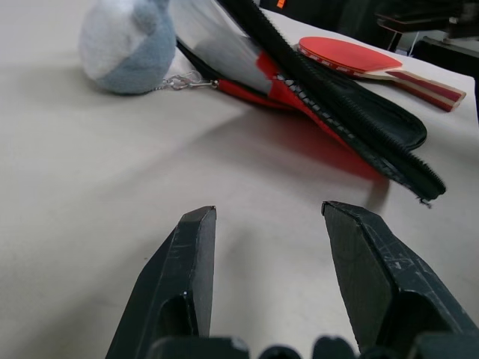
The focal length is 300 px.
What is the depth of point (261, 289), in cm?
12.7
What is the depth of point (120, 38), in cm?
19.6
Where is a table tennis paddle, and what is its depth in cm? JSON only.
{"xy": [343, 60], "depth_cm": 38.6}
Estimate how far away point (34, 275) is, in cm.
11.1
